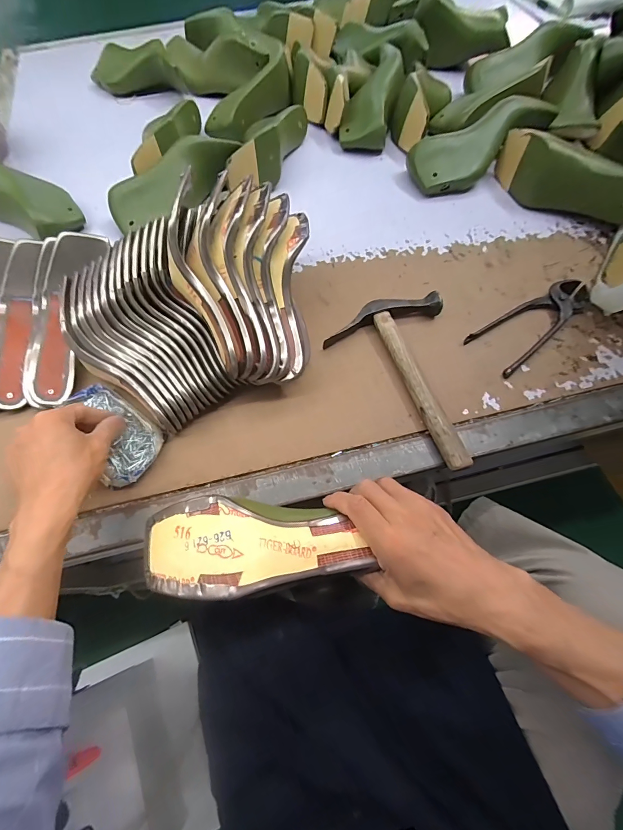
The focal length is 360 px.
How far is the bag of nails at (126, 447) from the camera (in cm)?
40.1
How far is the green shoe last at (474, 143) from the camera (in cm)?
57.2
